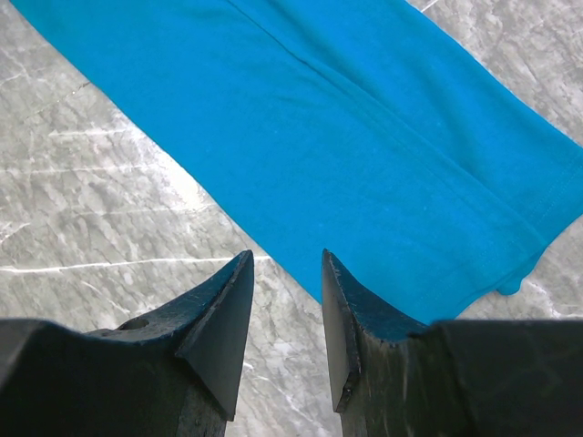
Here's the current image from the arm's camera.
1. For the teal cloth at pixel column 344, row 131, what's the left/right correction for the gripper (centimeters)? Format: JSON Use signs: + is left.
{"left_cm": -3.7}
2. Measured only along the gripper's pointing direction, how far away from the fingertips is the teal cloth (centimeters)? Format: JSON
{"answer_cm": 13.1}
